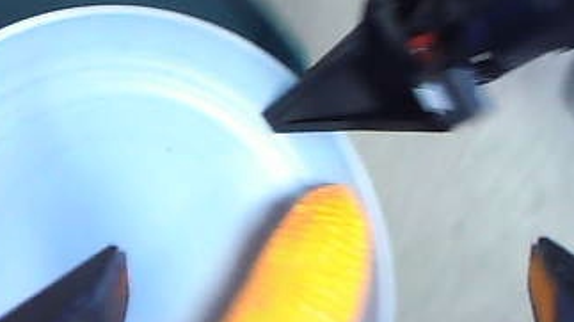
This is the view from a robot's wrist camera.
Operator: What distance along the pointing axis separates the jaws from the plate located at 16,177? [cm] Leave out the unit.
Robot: 16.2
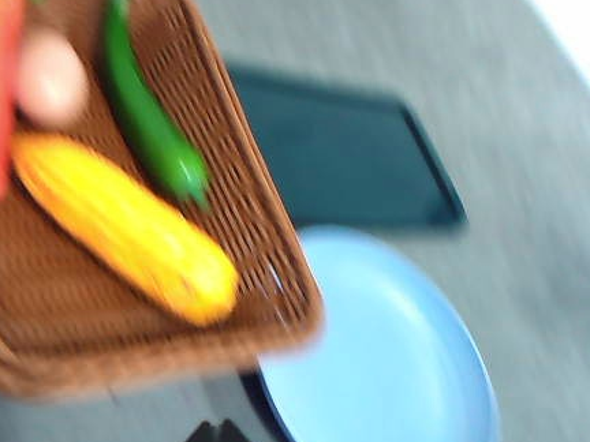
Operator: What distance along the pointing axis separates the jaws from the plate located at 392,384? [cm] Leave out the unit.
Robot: 28.7
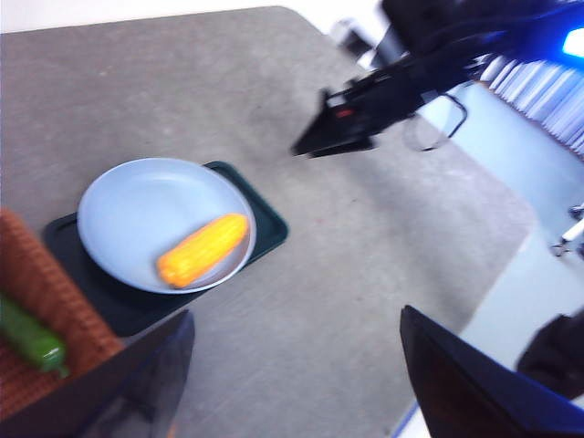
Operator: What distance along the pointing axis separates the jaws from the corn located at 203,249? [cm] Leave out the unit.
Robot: 35.3
